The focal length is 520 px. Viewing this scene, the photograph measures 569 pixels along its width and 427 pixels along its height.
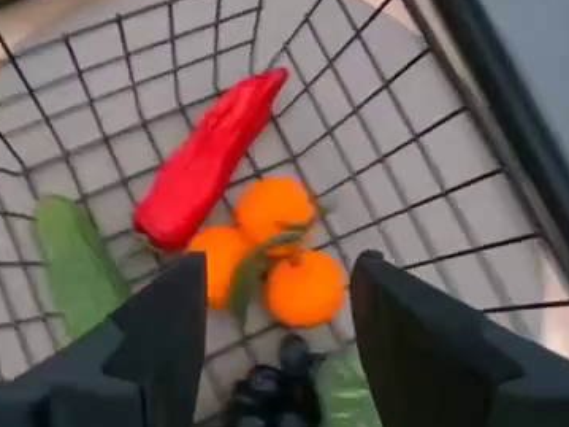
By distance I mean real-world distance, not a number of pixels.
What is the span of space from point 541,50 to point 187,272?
0.363m

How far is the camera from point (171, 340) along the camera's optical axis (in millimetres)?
78

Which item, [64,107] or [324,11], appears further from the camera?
[324,11]

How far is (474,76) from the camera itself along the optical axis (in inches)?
14.16

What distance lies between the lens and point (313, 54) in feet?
1.119

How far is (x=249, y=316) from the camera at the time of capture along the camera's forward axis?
30.1 cm

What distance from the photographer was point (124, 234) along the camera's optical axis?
0.292 m

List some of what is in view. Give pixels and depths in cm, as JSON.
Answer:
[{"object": "chili", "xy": [205, 156], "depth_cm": 27.3}]

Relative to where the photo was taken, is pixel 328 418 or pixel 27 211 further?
pixel 27 211

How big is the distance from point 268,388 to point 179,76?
19.1 cm

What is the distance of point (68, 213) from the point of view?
0.870ft

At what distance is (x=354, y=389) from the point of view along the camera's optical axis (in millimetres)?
254

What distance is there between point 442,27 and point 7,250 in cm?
32.0

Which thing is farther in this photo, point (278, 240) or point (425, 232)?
point (425, 232)

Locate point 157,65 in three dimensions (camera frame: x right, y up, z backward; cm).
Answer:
(-8.1, 9.4, -31.6)

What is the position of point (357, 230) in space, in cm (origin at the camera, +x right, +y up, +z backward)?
(4.3, -1.0, -32.1)

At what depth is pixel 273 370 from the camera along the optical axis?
266mm

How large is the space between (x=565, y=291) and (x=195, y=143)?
0.813ft
